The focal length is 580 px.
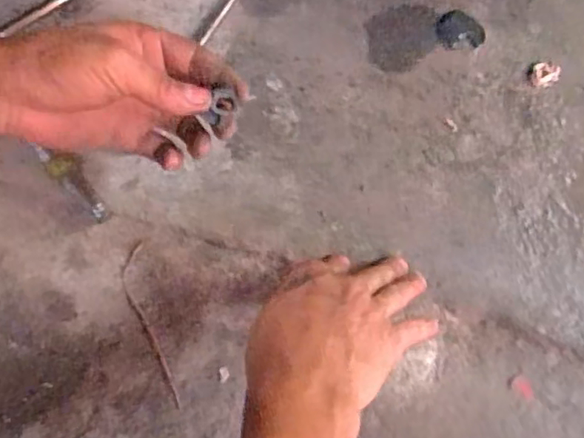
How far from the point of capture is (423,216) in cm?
45.8

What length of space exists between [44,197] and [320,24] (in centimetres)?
27.6

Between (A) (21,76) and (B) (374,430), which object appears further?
(B) (374,430)

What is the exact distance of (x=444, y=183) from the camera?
1.535 feet

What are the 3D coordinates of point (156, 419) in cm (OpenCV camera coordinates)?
(-9.9, 14.7, 42.5)

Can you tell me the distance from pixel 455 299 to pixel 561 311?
0.081 metres

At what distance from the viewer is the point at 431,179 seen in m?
0.468

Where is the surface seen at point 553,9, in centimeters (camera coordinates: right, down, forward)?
(23.5, -18.8, 52.0)

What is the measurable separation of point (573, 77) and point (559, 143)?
6.5 centimetres

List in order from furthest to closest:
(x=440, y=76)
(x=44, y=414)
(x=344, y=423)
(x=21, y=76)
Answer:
(x=440, y=76) > (x=44, y=414) > (x=21, y=76) > (x=344, y=423)

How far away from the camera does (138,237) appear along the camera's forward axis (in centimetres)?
45.7

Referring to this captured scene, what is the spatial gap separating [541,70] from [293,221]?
255mm

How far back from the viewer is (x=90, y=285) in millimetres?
452

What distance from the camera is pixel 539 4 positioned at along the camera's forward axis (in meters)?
0.523

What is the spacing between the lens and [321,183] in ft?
1.521

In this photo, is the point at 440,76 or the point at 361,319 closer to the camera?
the point at 361,319

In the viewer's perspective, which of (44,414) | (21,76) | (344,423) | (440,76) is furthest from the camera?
(440,76)

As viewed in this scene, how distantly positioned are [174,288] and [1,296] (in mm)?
133

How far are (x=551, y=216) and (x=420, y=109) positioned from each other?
5.37 inches

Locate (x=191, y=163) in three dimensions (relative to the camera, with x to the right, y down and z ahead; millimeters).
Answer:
(-82, -45, 471)

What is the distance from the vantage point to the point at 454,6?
1.695 feet

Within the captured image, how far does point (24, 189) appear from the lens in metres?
0.465
